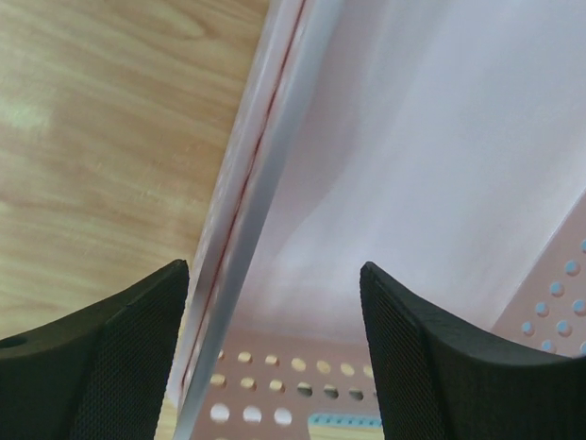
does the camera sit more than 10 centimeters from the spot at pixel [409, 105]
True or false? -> True
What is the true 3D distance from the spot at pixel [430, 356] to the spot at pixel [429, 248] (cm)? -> 18.6
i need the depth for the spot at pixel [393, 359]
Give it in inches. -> 3.9
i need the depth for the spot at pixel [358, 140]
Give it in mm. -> 211
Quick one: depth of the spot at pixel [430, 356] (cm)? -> 7.4
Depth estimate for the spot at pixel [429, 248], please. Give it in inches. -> 9.9
